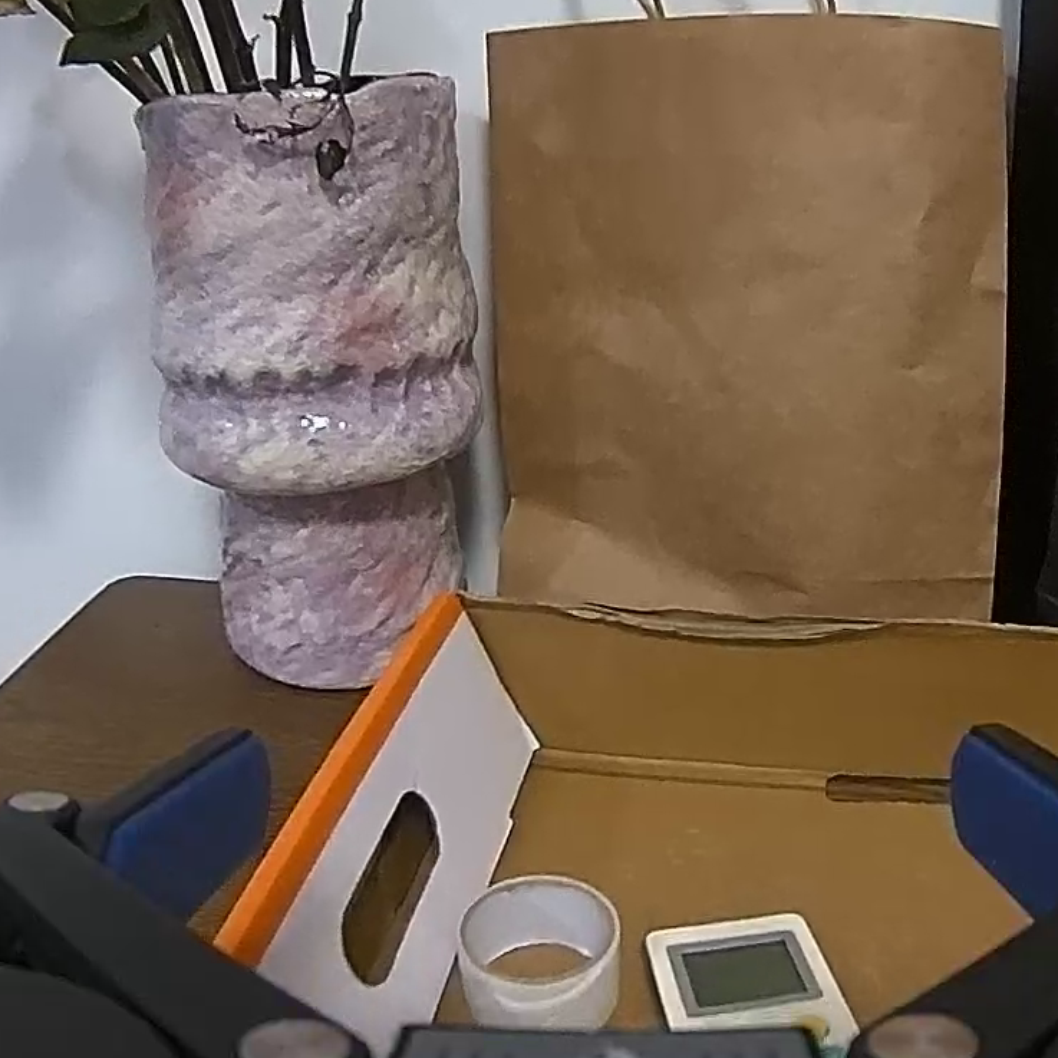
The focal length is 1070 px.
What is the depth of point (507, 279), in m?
0.433
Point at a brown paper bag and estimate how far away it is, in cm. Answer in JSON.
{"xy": [742, 223], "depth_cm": 39.2}
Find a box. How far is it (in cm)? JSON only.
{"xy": [709, 767], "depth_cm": 37.0}
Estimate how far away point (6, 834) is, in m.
0.083
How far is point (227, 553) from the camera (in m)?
0.429
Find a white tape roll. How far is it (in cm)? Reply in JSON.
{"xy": [534, 909], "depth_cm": 28.5}
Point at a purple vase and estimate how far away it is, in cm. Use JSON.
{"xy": [303, 223], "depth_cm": 34.8}
